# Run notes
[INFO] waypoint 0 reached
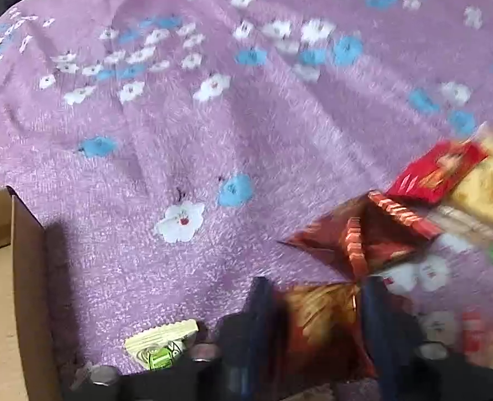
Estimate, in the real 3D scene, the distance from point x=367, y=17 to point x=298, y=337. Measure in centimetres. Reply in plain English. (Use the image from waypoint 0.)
About 29.6 cm, straight-line.
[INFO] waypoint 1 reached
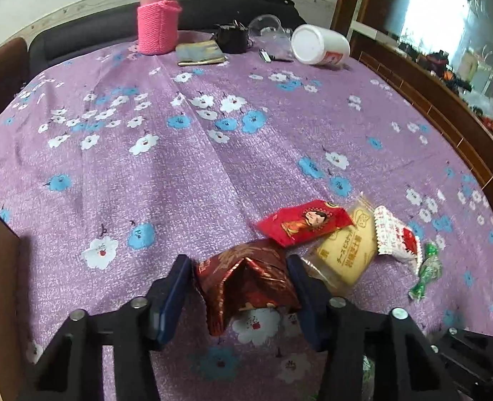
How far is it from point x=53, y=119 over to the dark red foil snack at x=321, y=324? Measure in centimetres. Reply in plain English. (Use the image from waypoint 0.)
About 23.6 cm apart.
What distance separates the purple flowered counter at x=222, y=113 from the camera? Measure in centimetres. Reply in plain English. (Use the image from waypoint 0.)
That's 21.0 cm.
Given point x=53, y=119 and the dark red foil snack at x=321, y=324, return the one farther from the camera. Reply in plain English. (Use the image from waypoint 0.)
Point x=53, y=119 is the more distant one.
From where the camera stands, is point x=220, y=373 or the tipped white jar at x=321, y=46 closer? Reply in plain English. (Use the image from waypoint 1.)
Point x=220, y=373 is nearer the lens.
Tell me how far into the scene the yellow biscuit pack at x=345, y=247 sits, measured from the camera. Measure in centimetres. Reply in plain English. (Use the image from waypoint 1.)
Somewhere near 13.4 cm.
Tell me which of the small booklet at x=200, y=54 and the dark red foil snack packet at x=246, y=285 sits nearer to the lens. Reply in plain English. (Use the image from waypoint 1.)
I'd say the dark red foil snack packet.
